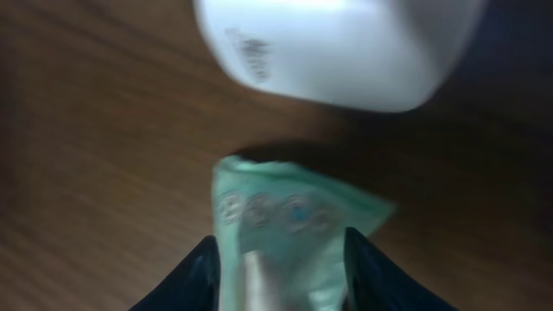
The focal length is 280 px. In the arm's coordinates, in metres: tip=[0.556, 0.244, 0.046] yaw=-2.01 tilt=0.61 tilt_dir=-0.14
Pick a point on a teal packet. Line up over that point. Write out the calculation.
Teal packet: pixel (287, 208)
Spot straight below the gripper: (290, 241)
Offset right in the picture: about -0.001 m
Offset up in the picture: about 0.015 m
Picture right, in the arm's axes = (cos(yaw), sin(yaw)) = (cos(-2.01), sin(-2.01)) = (-0.425, -0.905)
Picture up, in the arm's axes = (-sin(yaw), cos(yaw)) = (0.905, -0.425)
Move = offset right * picture right + offset up * picture up = -0.001 * (-0.425, -0.905) + 0.015 * (0.905, -0.425) = (0.014, -0.005) m
New position = tip + move = (0.556, 0.244) + (0.014, -0.005) = (0.570, 0.239) m
Distance to move = sqrt(0.014^2 + (-0.005)^2) = 0.015 m
Lined up before moving (within 0.02 m)? 0.015 < 0.02, so yes
